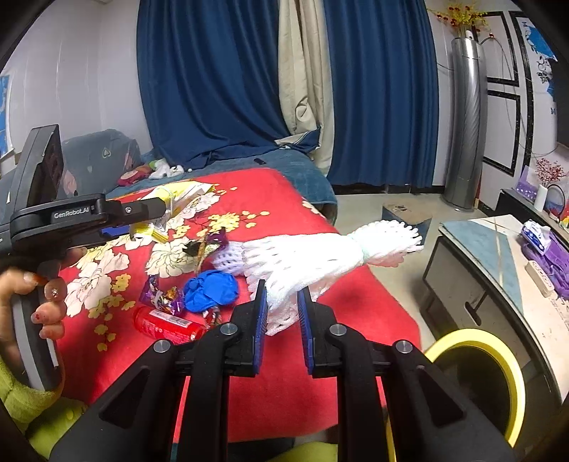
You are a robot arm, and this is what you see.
> Give me the direct distance from the surface at column 198, row 73 to the surface at column 448, row 230.
190cm
> Measure how far the surface at column 407, row 139 and the surface at column 180, row 66 are from each other.
205cm
> How far is the surface at column 370, row 195 from me, looking through this camera?
195cm
> Please estimate how far the surface at column 419, row 193 lies from the surface at column 370, row 195.
62cm
> What is the distance between the camera and the surface at column 460, row 276?
55cm
> Is the camera more than 47cm away from the surface at column 180, row 66? Yes or no?
yes
